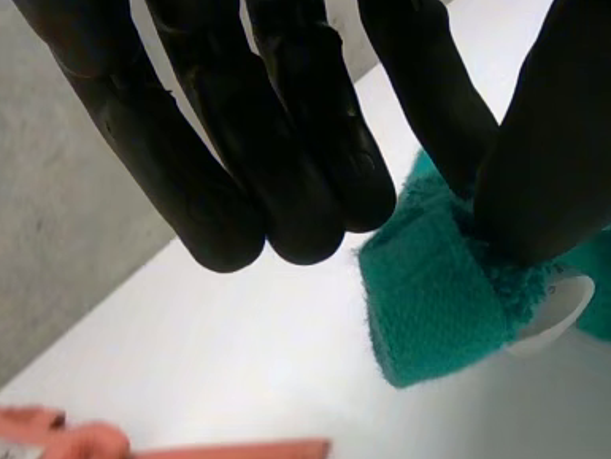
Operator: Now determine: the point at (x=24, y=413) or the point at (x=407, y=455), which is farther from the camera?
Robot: point at (x=24, y=413)
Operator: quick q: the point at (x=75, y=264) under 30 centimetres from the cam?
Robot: no
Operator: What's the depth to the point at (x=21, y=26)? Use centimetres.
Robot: 61.9
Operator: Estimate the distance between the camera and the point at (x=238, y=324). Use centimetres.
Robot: 49.2
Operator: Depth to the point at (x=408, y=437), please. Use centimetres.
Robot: 31.0
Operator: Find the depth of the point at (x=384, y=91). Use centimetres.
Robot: 74.3
